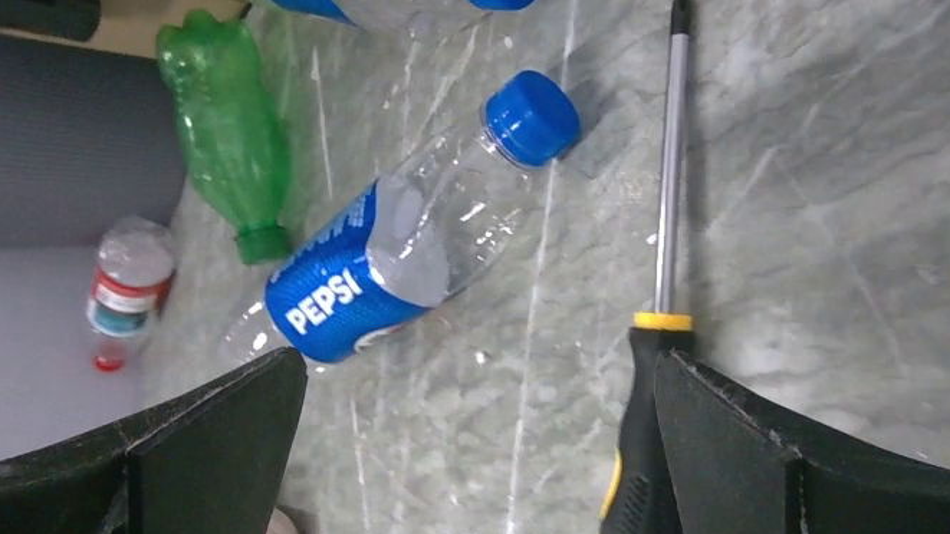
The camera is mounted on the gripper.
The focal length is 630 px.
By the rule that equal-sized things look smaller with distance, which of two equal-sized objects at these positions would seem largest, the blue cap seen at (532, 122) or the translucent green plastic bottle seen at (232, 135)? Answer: the blue cap
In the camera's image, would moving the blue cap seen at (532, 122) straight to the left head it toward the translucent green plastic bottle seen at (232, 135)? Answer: yes
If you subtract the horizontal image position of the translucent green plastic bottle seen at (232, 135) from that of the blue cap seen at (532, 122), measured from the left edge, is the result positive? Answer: yes
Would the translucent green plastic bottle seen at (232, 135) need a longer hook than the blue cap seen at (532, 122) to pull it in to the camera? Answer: yes
